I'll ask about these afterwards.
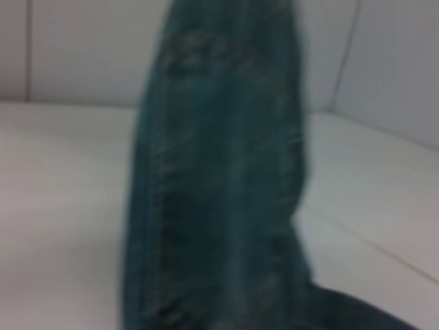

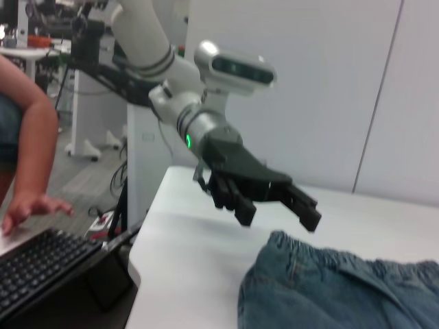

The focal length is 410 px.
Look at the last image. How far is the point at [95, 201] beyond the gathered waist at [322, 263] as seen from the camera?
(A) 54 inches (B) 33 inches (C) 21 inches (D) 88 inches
(D) 88 inches
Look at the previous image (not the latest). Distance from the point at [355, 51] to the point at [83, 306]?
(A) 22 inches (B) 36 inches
(B) 36 inches
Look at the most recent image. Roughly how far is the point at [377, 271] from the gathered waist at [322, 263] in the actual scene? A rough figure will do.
3 inches
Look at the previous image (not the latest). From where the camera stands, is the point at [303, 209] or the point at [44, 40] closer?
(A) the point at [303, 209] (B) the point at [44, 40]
(A) the point at [303, 209]
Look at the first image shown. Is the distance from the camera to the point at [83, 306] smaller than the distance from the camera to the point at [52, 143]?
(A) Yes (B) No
(A) Yes
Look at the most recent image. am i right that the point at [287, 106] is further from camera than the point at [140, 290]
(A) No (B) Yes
(B) Yes
